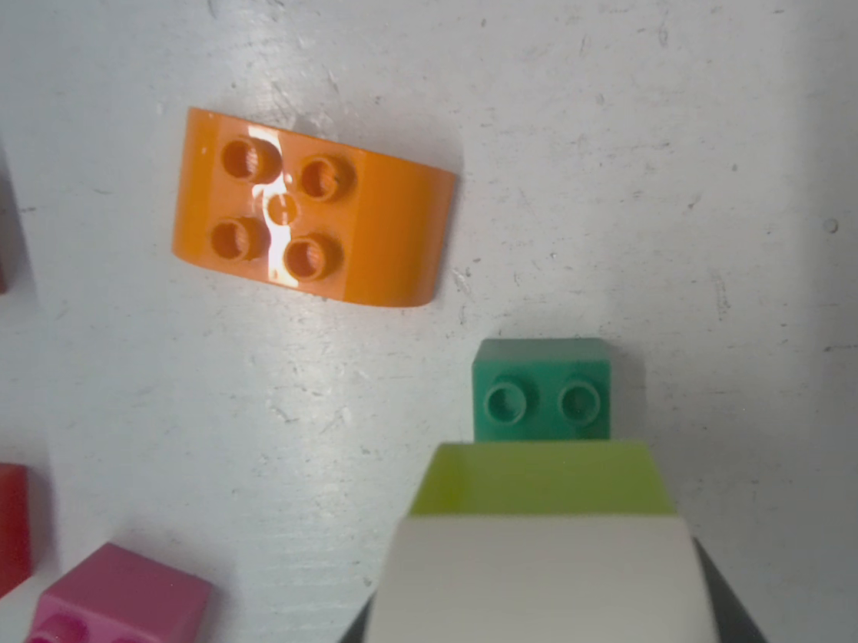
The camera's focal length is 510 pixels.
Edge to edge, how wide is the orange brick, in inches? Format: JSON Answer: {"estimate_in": 1.2}
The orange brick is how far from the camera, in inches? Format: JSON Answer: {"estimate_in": 4.5}
